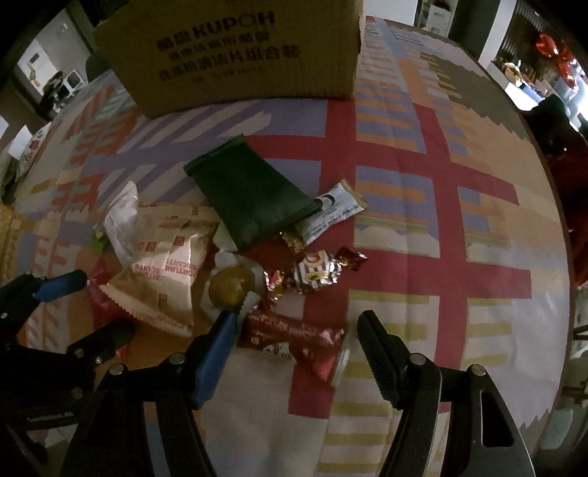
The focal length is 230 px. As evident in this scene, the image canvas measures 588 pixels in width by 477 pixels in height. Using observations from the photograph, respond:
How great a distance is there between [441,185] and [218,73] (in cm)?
20.7

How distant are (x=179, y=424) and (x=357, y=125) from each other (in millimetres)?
211

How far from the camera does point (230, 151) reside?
0.480ft

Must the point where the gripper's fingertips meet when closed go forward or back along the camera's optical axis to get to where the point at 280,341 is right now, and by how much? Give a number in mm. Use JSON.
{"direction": "back", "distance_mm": 22}

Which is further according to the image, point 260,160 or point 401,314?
point 260,160

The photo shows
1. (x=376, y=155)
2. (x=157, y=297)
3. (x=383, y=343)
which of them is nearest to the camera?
(x=383, y=343)

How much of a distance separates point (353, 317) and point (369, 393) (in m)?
0.05

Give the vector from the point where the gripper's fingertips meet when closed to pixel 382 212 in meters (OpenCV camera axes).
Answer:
(0.055, -0.063, 0.010)

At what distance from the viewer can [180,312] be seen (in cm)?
10.9

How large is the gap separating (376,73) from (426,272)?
0.23m

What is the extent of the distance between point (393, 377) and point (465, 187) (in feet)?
0.53

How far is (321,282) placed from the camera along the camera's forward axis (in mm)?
117

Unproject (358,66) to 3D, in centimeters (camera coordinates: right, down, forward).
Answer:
(7.2, -21.9, 19.2)

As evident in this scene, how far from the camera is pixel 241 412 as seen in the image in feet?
0.36

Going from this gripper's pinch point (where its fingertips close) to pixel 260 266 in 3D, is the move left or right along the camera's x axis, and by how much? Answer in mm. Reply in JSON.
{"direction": "left", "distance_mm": 23}

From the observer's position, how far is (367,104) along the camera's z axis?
169mm

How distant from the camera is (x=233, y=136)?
167 mm

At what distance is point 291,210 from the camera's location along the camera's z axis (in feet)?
0.42

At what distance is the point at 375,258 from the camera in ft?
0.43

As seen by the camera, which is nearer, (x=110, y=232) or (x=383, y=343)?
(x=383, y=343)

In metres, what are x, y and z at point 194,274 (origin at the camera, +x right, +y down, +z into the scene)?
(-0.057, 0.012, 0.118)

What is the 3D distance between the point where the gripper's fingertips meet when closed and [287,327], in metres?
0.02

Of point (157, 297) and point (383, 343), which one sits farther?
point (157, 297)

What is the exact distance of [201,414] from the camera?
0.365 feet

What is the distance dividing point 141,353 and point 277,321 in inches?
4.35

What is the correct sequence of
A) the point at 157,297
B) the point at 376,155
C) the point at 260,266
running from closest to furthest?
the point at 157,297 < the point at 260,266 < the point at 376,155

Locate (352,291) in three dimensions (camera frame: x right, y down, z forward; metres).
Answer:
(0.032, 0.022, 0.127)
